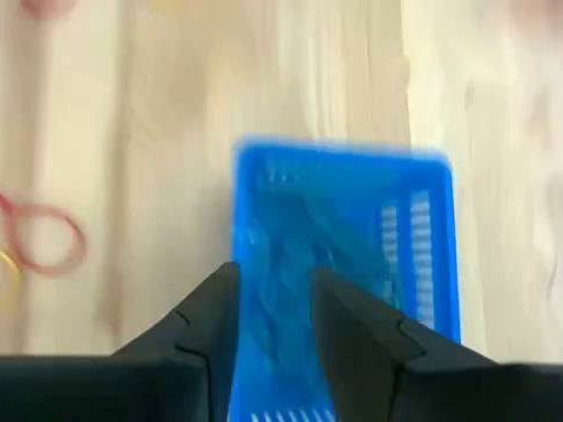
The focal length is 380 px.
Side of the blue basket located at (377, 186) with respect to the end effector: left or right?
=> Right
How far forward along the approach axis does the blue basket sit relative to the gripper's fingertips?
=> 11.4 centimeters
